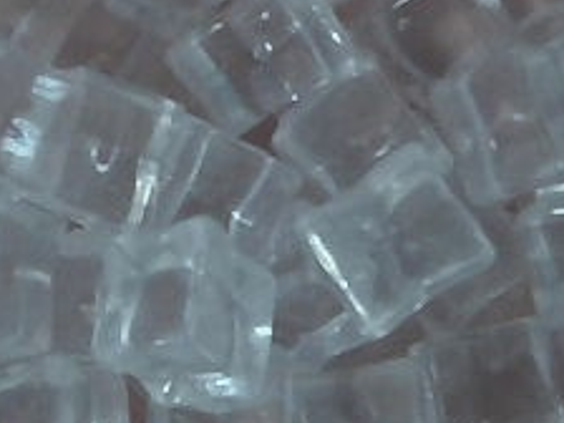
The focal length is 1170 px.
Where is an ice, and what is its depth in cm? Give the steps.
Position in the image: (185, 305)
Edges: (175, 404), (194, 219)
Size in pixels = sqrt((194 - 175)^2 + (404 - 219)^2) = 186 px
Physical size ≈ 3.0 cm
Depth = focal length * physical size / size in pixels = 1170 * 3.0 / 186 = 18.9 cm
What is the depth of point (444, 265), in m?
0.19
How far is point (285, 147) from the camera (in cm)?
20.0
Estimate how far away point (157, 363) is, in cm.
18.6
